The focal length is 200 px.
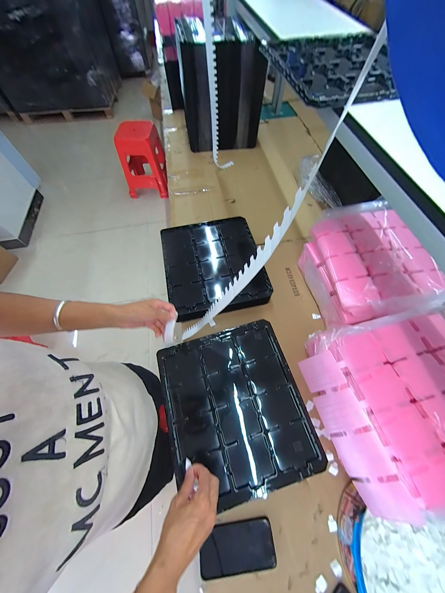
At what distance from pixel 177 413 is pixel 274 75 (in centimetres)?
187.5

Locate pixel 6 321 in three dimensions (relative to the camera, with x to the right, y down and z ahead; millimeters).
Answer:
(-380, 44, 357)

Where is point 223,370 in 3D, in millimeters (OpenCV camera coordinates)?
(4, 203, 557)

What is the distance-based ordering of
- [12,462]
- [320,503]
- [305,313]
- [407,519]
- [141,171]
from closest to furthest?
[12,462]
[407,519]
[320,503]
[305,313]
[141,171]

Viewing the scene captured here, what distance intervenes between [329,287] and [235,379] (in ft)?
1.292

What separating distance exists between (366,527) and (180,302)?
27.18 inches

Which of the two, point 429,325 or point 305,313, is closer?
point 429,325

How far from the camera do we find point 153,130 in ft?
5.431

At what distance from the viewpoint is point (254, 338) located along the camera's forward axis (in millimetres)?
594

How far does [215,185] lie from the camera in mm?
1016

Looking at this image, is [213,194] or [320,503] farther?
[213,194]

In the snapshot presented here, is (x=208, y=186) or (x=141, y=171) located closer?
(x=208, y=186)

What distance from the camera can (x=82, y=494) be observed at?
21.5 cm

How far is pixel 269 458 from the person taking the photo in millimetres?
467

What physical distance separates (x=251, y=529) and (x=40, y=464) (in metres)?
0.522

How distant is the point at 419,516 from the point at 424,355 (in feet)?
0.967

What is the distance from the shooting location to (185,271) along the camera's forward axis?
0.713m

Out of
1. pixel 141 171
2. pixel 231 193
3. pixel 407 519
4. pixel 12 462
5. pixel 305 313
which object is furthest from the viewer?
pixel 141 171

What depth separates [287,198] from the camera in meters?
1.029

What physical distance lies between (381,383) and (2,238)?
8.121 ft

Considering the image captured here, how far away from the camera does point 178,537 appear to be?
0.304m

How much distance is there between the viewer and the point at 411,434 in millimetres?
395

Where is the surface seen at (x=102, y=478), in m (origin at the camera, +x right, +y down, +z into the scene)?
(-0.142, 0.215, 0.239)
